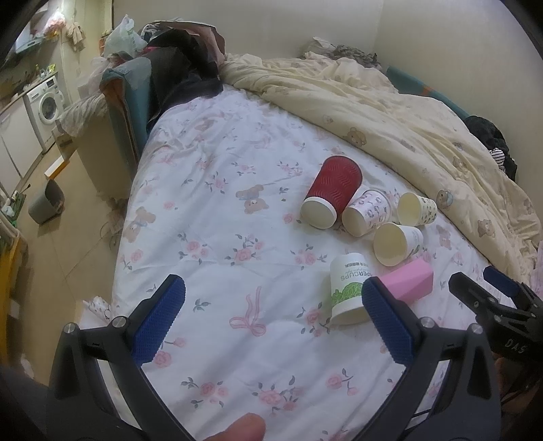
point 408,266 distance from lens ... 256 mm
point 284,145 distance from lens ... 481 mm
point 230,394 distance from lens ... 163 mm
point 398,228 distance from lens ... 279 mm
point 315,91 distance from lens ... 572 mm
